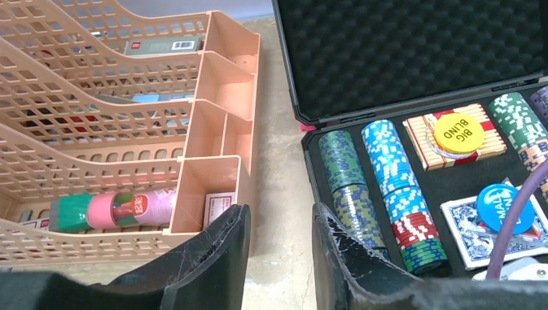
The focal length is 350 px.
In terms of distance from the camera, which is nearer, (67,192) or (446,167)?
(446,167)

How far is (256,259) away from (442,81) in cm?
31.0

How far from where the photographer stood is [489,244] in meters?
0.31

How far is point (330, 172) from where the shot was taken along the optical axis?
0.37 m

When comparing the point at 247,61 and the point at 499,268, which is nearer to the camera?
the point at 499,268

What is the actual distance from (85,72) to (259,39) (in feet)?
0.80

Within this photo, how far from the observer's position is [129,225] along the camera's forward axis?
0.42 meters

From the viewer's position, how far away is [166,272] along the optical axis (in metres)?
0.08

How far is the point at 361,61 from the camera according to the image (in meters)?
0.42

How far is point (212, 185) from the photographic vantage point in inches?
16.70

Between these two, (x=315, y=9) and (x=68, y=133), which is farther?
(x=68, y=133)

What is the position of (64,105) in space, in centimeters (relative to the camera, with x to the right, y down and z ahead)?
(-25.0, -5.9, 43.3)

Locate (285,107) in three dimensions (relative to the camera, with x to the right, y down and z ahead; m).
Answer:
(0.017, -0.068, 0.504)

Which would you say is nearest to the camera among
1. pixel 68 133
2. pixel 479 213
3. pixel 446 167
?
pixel 479 213

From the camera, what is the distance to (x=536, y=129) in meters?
0.35

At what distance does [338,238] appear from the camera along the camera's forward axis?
0.10m

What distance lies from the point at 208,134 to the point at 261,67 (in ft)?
0.50

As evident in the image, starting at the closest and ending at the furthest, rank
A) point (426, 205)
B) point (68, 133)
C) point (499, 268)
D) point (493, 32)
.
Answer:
point (499, 268), point (426, 205), point (493, 32), point (68, 133)

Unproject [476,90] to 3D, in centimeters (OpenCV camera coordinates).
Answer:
(24.5, -7.8, 40.3)

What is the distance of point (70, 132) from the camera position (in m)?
0.49

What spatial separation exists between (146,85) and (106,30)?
104 millimetres

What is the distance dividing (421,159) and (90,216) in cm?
37.6

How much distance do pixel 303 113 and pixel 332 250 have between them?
0.34 meters
